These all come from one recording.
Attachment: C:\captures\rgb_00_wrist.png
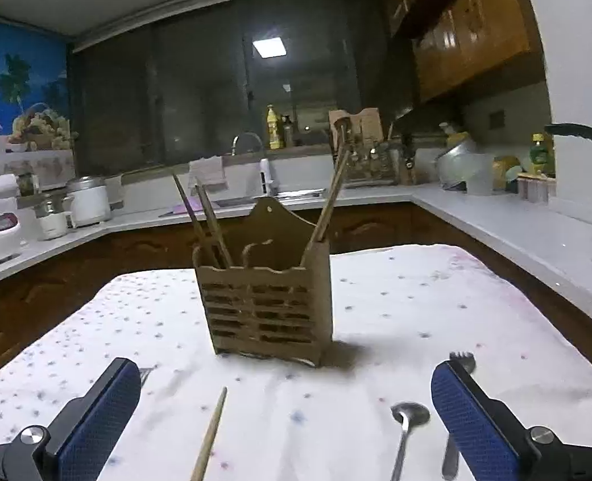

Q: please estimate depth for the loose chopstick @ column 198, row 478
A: Maybe 21.9 centimetres.
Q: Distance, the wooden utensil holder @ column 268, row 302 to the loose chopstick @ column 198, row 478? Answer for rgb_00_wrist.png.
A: The distance is about 20.2 centimetres.
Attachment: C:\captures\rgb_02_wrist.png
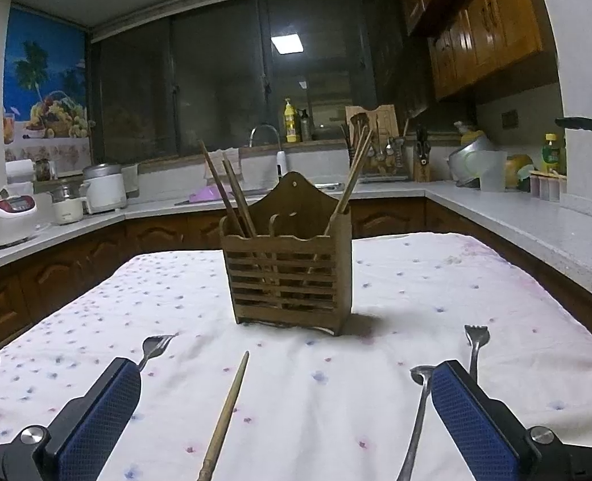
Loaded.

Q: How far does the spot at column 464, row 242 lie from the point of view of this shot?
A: The depth is 66.8 centimetres.
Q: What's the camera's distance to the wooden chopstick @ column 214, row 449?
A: I'd say 22.1 centimetres.
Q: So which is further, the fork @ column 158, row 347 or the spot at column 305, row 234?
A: The spot at column 305, row 234, by depth.
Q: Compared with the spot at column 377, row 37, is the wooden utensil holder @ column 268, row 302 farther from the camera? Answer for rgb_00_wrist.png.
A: no
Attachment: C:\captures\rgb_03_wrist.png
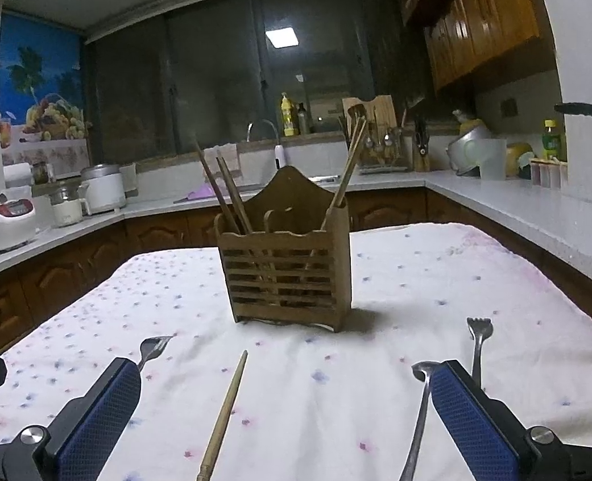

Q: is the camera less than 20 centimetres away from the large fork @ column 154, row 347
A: no
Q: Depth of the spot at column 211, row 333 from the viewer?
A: Approximately 40.7 centimetres.
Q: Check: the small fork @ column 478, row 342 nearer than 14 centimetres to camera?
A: no
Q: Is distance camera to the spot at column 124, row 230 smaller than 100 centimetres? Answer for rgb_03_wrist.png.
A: no
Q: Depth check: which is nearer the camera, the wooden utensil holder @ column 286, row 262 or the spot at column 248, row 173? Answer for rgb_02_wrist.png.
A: The wooden utensil holder @ column 286, row 262 is the nearer one.
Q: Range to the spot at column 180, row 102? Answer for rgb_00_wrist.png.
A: The depth is 211.1 centimetres.
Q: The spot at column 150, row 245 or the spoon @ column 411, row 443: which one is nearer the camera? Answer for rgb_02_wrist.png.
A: The spoon @ column 411, row 443 is closest.
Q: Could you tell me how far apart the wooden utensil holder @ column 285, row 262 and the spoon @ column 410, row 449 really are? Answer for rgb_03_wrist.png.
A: About 24.0 centimetres.
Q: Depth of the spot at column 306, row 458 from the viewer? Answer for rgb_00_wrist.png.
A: Approximately 23.7 centimetres.
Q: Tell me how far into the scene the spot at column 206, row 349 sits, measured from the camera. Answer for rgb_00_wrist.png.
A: The depth is 42.9 centimetres.
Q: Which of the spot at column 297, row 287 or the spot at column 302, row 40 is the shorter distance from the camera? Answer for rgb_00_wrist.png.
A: The spot at column 297, row 287, I think.
